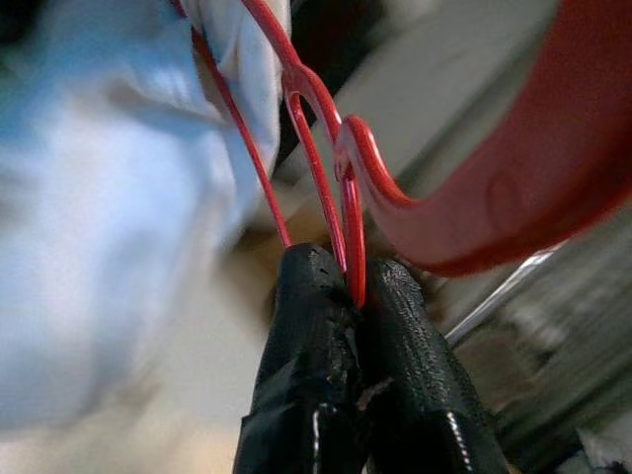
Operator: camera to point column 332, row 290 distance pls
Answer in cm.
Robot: 7.3
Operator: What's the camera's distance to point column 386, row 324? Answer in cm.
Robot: 6.6
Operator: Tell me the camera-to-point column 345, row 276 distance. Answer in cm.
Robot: 7.7
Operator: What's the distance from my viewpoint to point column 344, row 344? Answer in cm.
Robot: 6.1
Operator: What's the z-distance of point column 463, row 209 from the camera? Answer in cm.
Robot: 6.1
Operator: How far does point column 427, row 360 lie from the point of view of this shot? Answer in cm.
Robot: 6.1
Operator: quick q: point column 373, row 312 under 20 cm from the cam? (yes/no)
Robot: Yes.
